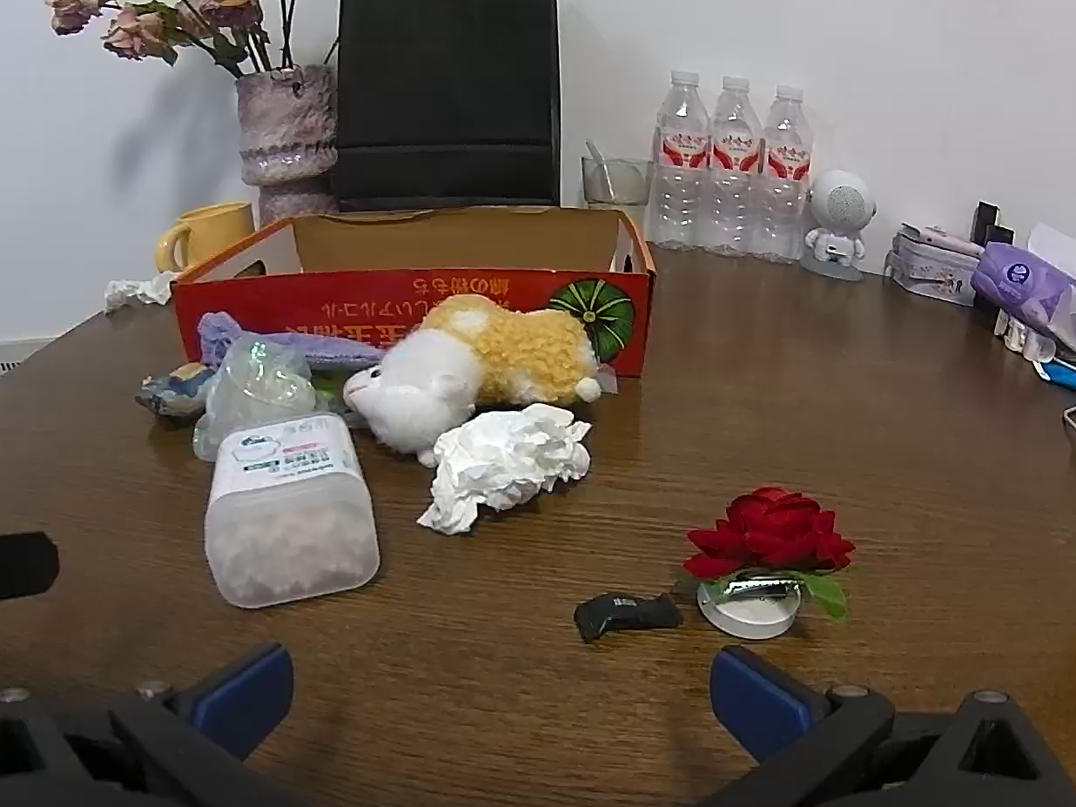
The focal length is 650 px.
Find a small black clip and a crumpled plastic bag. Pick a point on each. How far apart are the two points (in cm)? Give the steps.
Small black clip: pixel (625, 614), depth ~ 23.1 cm
Crumpled plastic bag: pixel (255, 392), depth ~ 28.6 cm
Offset in the image plane ~ 18.5 cm
Depth offset = 28.6 - 23.1 = 5.5 cm
Total distance = sqrt(offset in the image plane**2 + depth offset**2) = sqrt(18.5**2 + 5.5**2) = 19.3 cm
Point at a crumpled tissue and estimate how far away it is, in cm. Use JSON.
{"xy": [503, 461], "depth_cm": 28.8}
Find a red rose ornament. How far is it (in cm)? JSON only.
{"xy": [764, 548], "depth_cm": 20.6}
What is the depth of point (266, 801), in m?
0.062
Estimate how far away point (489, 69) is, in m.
0.594
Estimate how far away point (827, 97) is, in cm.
61.7
